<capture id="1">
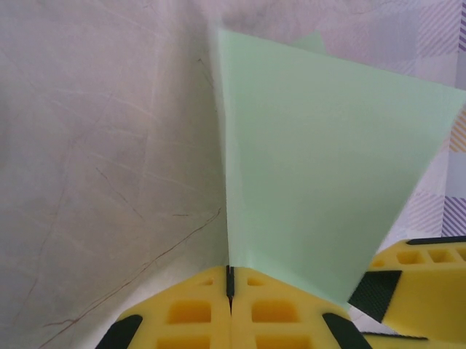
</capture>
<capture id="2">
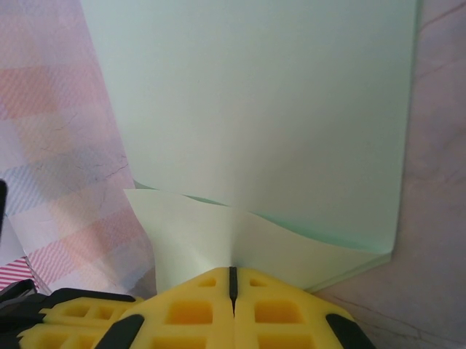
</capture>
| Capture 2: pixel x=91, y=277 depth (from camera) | 9.4 in |
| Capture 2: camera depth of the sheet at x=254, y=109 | 2.6 in |
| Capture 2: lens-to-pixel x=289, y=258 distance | 3.0 in |
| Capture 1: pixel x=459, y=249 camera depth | 4.9 in |
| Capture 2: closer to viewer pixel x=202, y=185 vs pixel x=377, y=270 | pixel x=377, y=270 |
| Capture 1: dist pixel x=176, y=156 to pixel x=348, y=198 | 2.7 in |
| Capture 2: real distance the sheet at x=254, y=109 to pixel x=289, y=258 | 1.6 in |
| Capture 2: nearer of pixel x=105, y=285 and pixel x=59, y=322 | pixel x=59, y=322 |
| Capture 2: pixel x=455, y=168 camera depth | 1.8 in |
